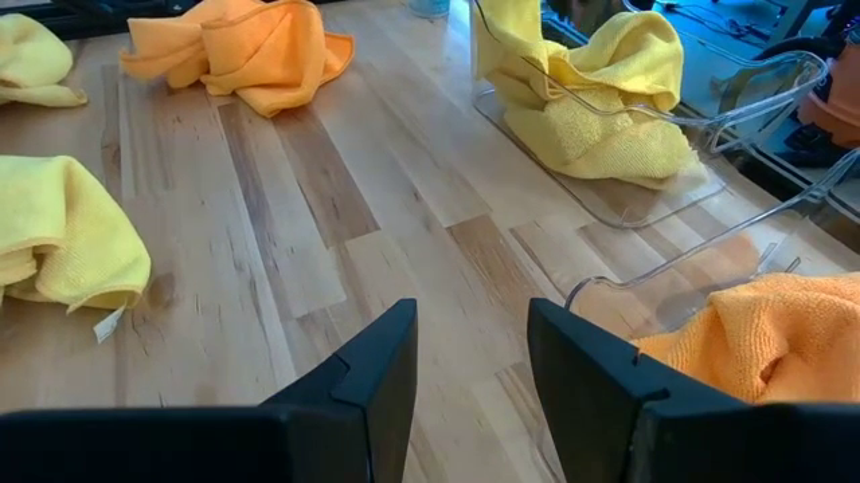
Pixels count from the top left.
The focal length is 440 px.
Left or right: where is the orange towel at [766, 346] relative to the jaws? right
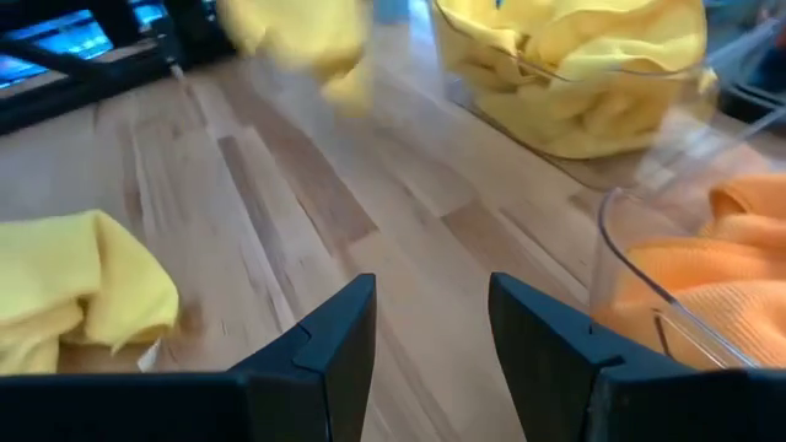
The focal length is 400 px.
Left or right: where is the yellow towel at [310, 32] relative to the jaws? left
